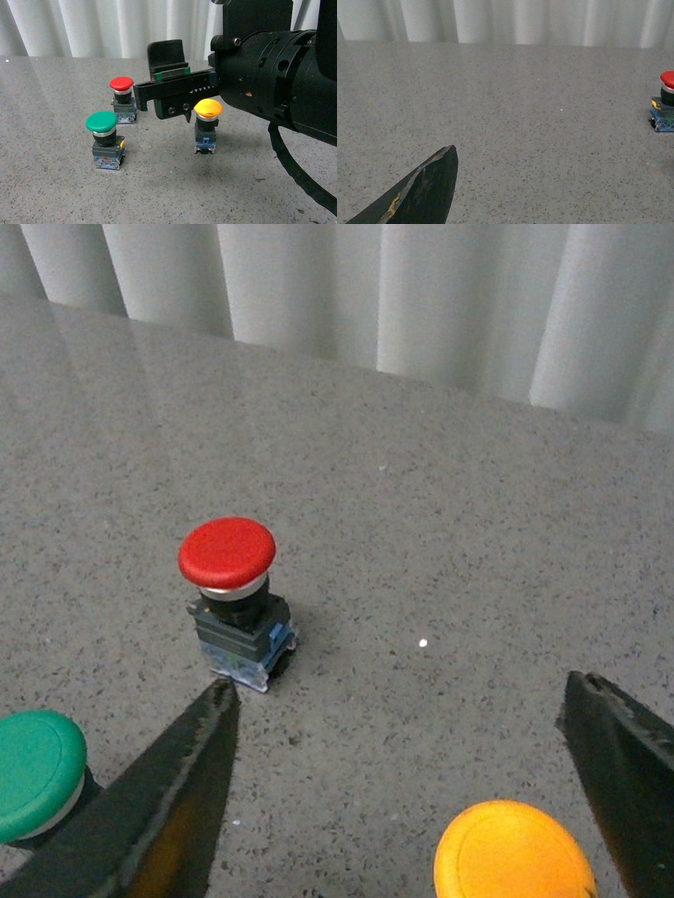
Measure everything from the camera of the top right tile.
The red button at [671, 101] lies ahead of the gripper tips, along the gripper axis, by 21.6 cm.
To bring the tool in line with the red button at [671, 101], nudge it right.
